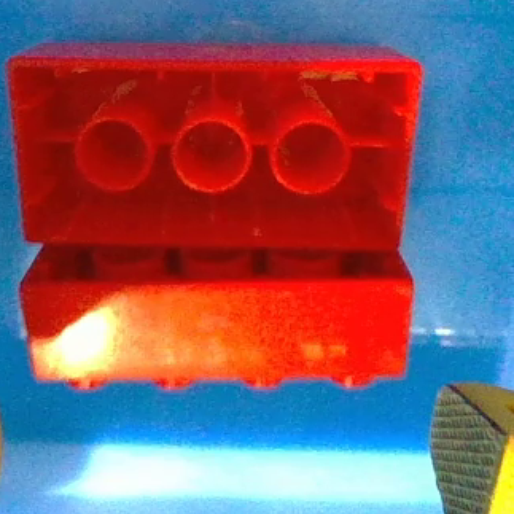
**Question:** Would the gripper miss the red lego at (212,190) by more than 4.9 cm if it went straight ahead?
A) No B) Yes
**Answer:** A)

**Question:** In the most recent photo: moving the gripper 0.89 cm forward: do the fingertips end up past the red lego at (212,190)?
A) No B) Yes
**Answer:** A)

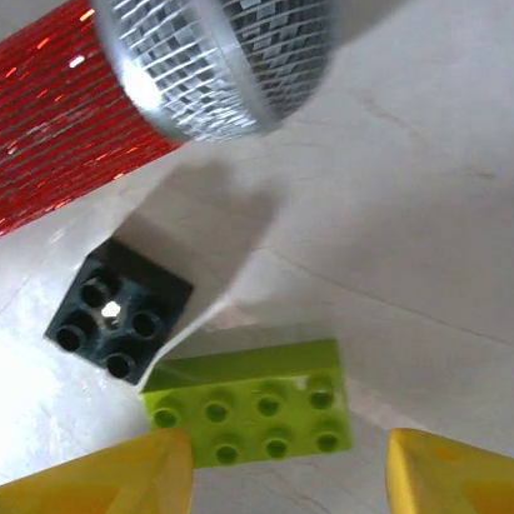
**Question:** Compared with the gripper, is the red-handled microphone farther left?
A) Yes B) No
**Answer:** A)

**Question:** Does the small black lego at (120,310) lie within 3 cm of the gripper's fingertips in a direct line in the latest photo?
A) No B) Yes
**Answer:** A)

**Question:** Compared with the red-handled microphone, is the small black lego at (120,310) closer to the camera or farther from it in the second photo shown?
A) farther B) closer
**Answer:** A)

